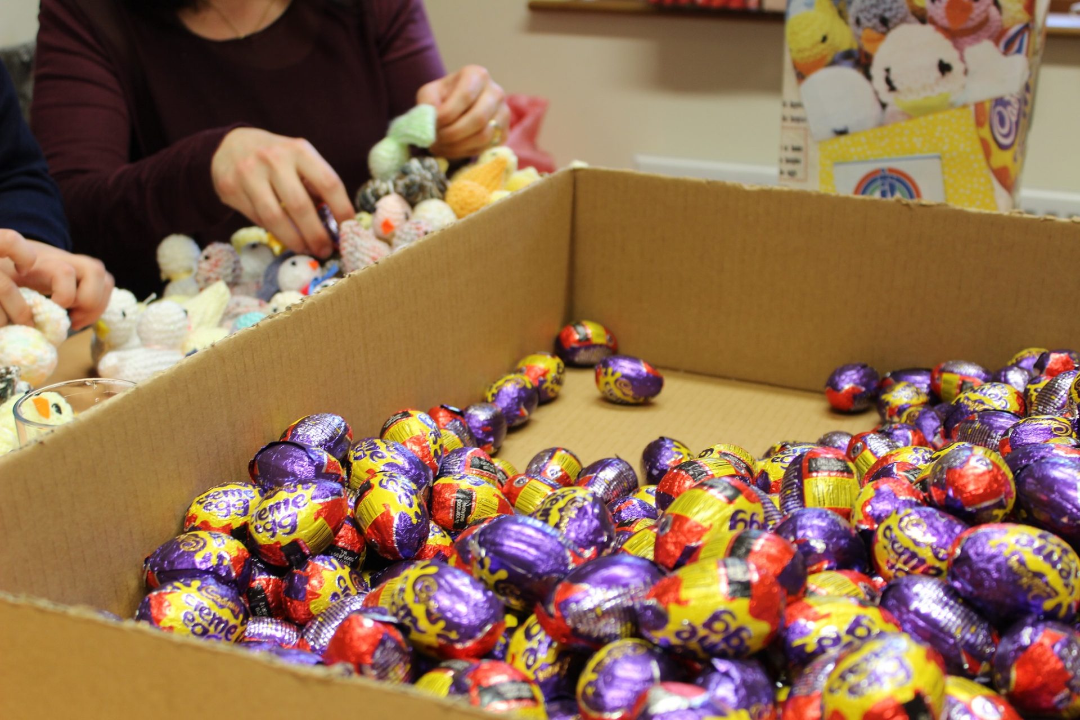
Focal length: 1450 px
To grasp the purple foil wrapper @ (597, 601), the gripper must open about 0.04 meters.
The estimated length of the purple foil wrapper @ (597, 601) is 0.06 meters.
